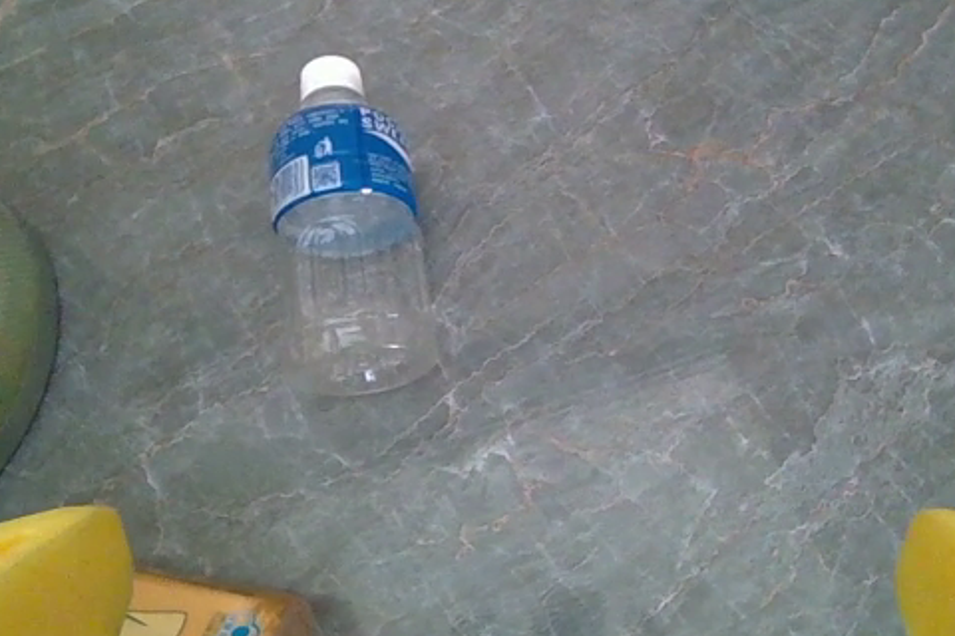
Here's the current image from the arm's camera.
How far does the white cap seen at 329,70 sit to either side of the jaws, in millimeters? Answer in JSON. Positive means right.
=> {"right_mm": -88}
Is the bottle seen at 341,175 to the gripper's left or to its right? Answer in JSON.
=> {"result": "left"}
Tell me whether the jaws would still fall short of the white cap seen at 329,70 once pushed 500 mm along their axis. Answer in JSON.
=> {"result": false}
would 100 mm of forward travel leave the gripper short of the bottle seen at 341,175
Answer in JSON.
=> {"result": true}
